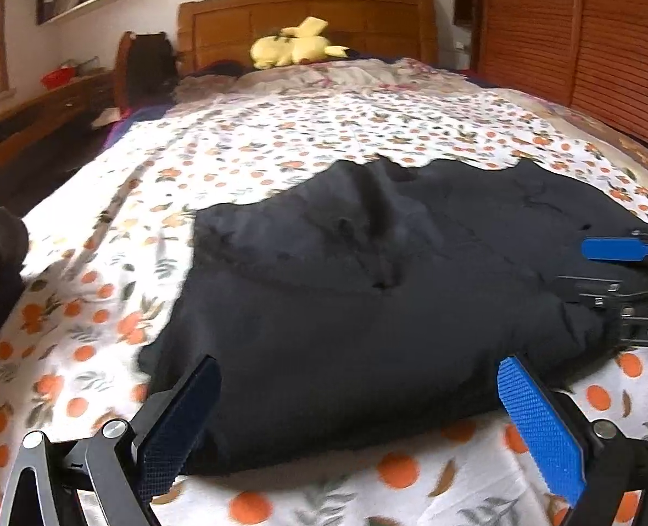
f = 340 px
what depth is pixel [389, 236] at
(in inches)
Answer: 11
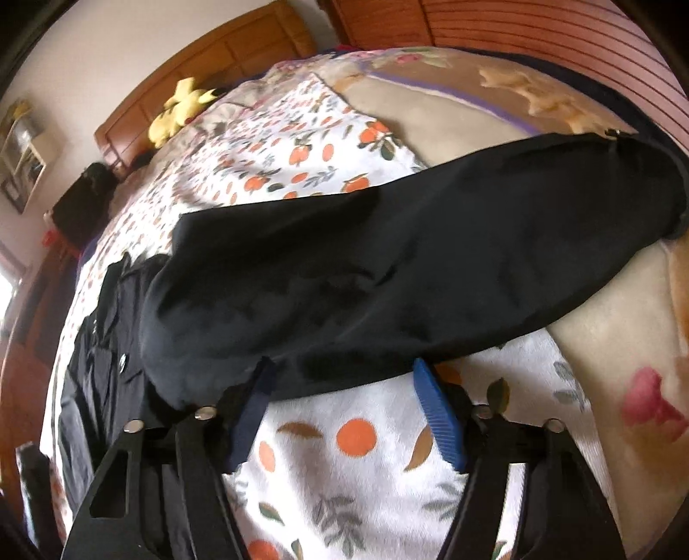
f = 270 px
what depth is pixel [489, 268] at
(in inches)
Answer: 4
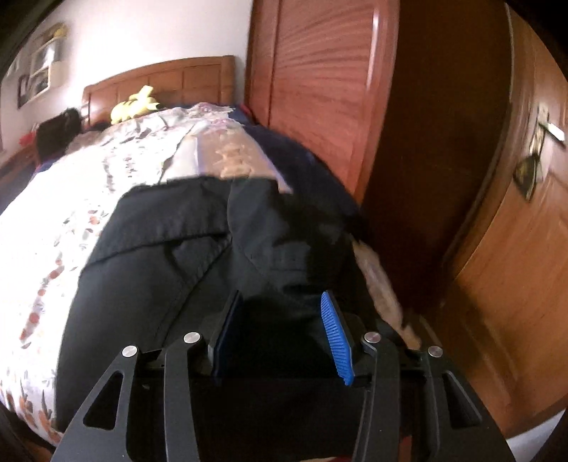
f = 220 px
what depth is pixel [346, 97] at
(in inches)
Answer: 14
